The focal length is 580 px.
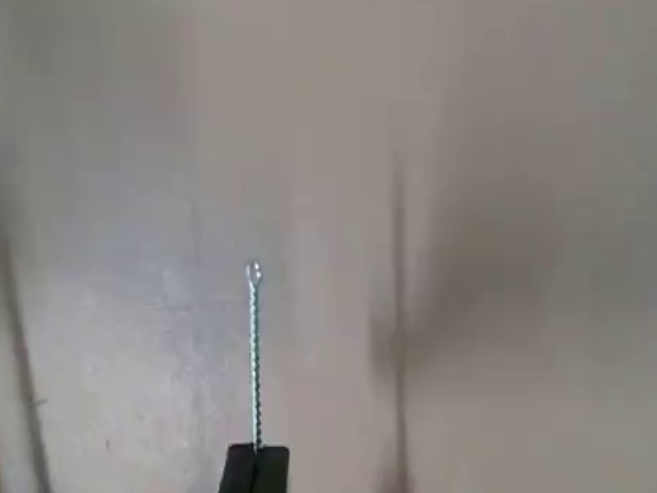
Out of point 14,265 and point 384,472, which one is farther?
point 14,265

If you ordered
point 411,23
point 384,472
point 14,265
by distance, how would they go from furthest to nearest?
point 14,265 → point 384,472 → point 411,23

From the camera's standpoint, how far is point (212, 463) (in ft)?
0.693

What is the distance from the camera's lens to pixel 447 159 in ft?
0.565

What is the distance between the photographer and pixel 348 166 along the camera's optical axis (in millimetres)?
179

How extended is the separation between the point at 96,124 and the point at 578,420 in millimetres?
184

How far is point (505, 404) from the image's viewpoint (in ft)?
0.595

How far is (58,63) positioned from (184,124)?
51mm

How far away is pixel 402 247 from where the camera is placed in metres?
0.180

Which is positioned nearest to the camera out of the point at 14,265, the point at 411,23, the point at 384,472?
the point at 411,23

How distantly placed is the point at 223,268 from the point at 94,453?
100 millimetres

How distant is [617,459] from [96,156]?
7.69 inches

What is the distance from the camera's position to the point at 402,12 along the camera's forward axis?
168mm

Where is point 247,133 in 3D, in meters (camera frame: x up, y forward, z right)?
(0.036, 0.185, -0.026)

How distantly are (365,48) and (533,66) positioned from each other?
0.047 meters

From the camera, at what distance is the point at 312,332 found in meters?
0.192

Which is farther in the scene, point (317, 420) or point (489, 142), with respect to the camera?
point (317, 420)

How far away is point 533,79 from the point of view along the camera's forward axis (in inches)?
6.43

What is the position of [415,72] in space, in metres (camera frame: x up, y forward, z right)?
(0.050, 0.170, 0.025)

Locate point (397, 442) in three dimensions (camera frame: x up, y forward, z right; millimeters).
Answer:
(-66, 192, 23)

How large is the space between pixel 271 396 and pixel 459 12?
135 millimetres

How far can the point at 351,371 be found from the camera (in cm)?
19.1

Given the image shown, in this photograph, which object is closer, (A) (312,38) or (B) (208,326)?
(A) (312,38)
